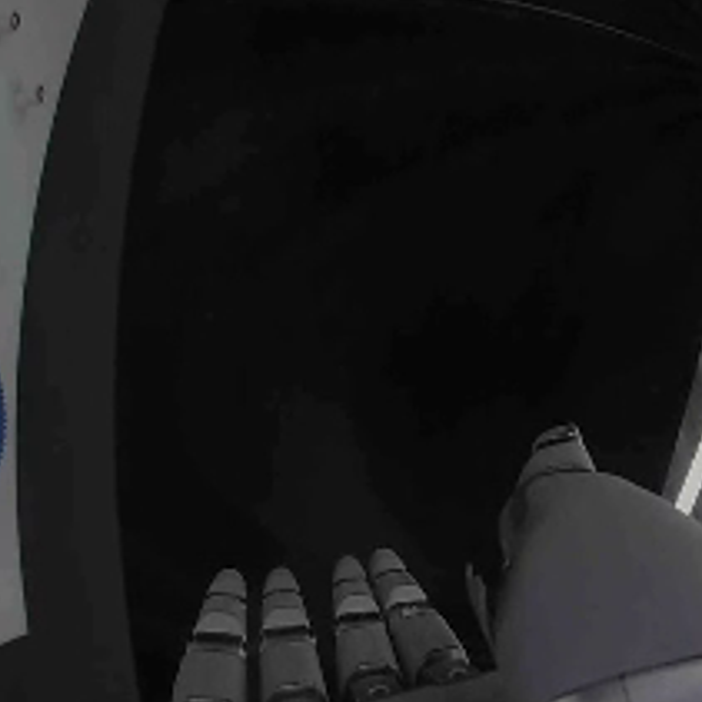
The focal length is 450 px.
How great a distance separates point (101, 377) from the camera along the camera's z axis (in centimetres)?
35.2

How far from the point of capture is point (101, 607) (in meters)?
0.308

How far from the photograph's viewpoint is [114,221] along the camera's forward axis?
0.372 meters

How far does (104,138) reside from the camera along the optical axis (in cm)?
34.2

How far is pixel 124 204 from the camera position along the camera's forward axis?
1.275 ft

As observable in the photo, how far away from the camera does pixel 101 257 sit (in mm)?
352
